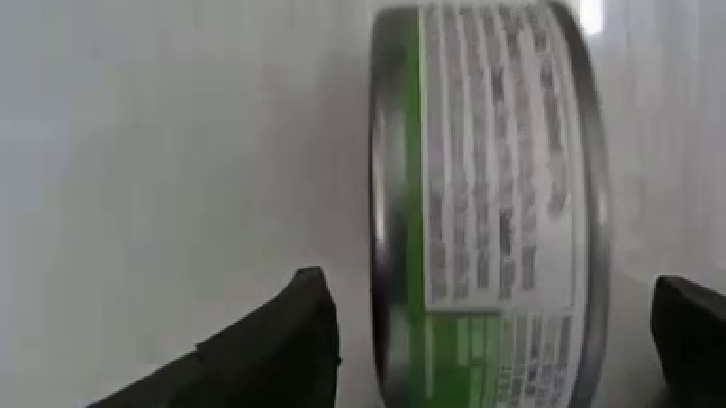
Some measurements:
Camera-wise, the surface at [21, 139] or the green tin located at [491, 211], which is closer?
the green tin located at [491, 211]

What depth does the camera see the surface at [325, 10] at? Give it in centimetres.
16.4 cm

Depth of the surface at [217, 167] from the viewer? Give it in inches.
6.8 in

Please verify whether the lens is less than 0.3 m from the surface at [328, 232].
yes

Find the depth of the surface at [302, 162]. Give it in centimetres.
17.2 cm

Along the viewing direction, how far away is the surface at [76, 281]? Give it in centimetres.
18.2 cm

